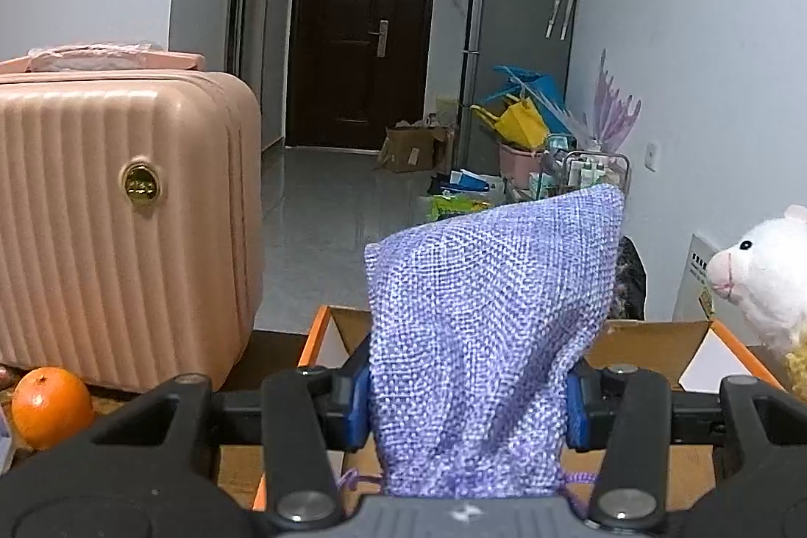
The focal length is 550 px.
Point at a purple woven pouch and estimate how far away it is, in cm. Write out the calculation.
Pixel: (483, 344)
Endpoints: (370, 347), (593, 340)
Apparent span = √((593 - 370)² + (347 - 340)²) = 223 px
Actual span ≈ 5.2 cm
Depth = focal length · actual span / apparent span = 550 · 5.2 / 223 = 12.8 cm
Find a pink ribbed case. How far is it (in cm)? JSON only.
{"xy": [81, 225], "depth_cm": 29.9}
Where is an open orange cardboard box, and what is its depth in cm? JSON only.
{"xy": [648, 344], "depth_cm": 43.9}
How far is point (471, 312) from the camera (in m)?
0.13
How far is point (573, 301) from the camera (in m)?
0.13
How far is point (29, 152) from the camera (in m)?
0.28
